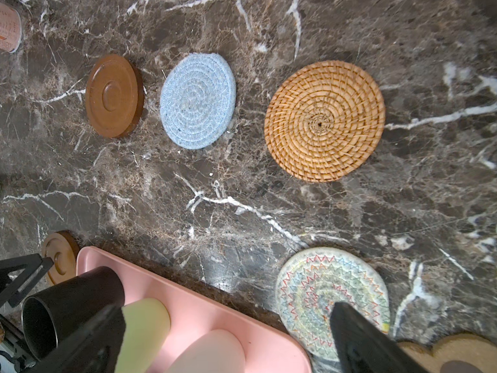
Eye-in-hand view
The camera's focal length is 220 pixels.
> What does the arm have to do, in the gripper's frame, to bring its fingertips to the rattan coaster at (325, 111) in mm?
93 to the right, 59 up, 156 forward
> What does the arm have to do, in the gripper's frame, to bring its fingertips to the whitish woven round coaster at (198, 91) in mm?
36 to the left, 72 up, 220 forward
